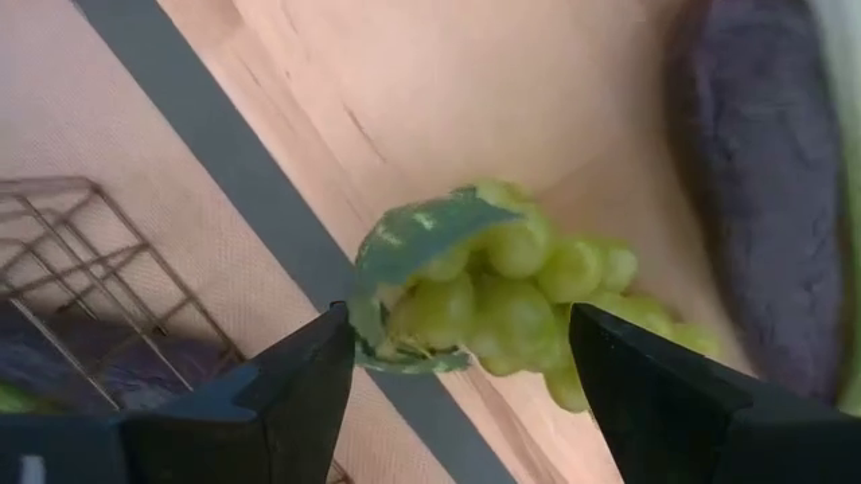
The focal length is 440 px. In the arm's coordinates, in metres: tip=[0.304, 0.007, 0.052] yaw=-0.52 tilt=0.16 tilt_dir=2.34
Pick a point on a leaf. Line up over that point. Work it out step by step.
Leaf: pixel (419, 256)
Going straight down, the gripper lands at: (472, 309)
Error right in the picture ≈ -0.011 m
Error up in the picture ≈ 0.020 m
Picture right, in the arm's axes = (cos(yaw), sin(yaw)) = (cos(-0.52), sin(-0.52)) = (0.868, -0.497)
Picture up, in the arm's axes = (-sin(yaw), cos(yaw)) = (0.497, 0.868)
Move = error right * picture right + error up * picture up = -0.011 * (0.868, -0.497) + 0.020 * (0.497, 0.868) = (0.000, 0.023) m
Goal = tip + move = (0.304, 0.007) + (0.000, 0.023) = (0.304, 0.030) m
Distance to move = sqrt(0.000^2 + 0.023^2) = 0.023 m
Lined up before moving (within 0.02 m)? 0.023 >= 0.02, so no
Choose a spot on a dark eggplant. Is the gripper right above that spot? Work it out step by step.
Dark eggplant: pixel (754, 175)
Going straight down, the gripper lands at: (472, 309)
Error right in the picture ≈ 0.076 m
Error up in the picture ≈ 0.033 m
Picture right, in the arm's axes = (cos(yaw), sin(yaw)) = (cos(-0.52), sin(-0.52)) = (0.868, -0.497)
Picture up, in the arm's axes = (-sin(yaw), cos(yaw)) = (0.497, 0.868)
Move = error right * picture right + error up * picture up = 0.076 * (0.868, -0.497) + 0.033 * (0.497, 0.868) = (0.082, -0.009) m
Goal = tip + move = (0.304, 0.007) + (0.082, -0.009) = (0.386, -0.002) m
Distance to move = sqrt(0.082^2 + (-0.009)^2) = 0.082 m
Lined up (within 0.02 m)? 0.082 >= 0.02, so no
